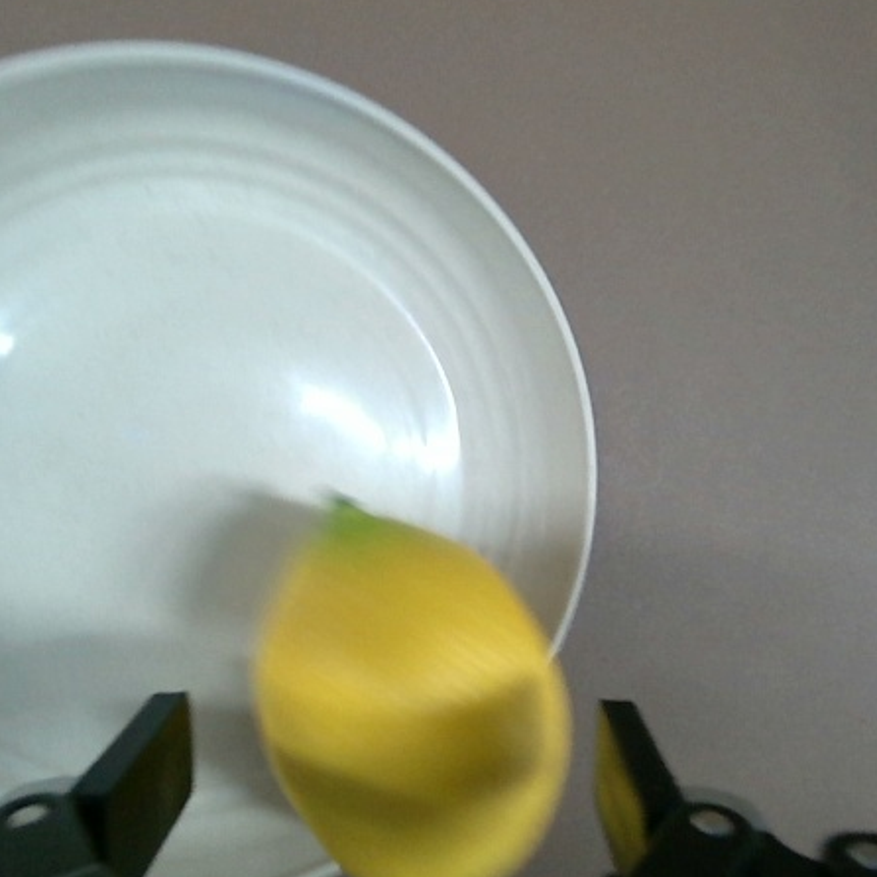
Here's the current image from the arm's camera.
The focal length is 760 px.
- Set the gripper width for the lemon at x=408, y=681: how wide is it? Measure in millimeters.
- That'd be about 66 millimeters.
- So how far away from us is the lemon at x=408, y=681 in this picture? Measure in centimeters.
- It's about 14.0 centimeters away.
